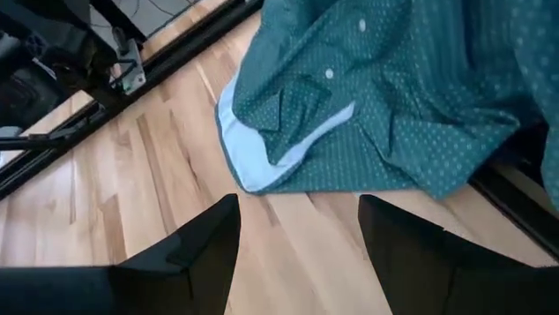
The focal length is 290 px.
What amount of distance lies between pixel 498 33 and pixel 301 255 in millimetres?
280

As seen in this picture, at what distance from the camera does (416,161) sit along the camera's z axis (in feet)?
0.941

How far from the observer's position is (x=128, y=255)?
0.402 meters

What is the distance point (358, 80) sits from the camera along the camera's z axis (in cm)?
37.2

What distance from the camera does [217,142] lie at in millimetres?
441

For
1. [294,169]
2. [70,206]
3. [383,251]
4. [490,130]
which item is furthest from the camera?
[70,206]

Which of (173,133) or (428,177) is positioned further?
(173,133)

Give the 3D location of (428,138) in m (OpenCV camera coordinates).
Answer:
(0.147, -0.018, 0.283)

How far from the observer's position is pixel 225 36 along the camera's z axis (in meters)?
0.569

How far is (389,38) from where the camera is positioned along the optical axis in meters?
0.332

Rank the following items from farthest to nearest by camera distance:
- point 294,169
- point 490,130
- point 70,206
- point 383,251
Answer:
1. point 70,206
2. point 294,169
3. point 490,130
4. point 383,251

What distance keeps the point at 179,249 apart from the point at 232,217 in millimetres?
25

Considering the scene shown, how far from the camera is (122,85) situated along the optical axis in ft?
1.906

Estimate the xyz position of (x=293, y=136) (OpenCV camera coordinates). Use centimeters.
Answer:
(1.8, -2.9, 38.6)

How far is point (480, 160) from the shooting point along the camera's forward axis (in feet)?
0.833

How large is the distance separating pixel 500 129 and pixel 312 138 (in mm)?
197

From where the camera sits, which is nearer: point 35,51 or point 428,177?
point 428,177

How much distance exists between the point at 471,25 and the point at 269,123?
0.250 meters

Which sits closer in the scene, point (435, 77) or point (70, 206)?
point (435, 77)

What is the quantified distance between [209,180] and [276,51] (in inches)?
8.61

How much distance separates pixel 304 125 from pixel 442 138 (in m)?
0.172

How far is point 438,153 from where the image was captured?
0.276 meters

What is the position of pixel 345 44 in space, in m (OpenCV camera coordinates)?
(0.087, -0.150, 0.378)
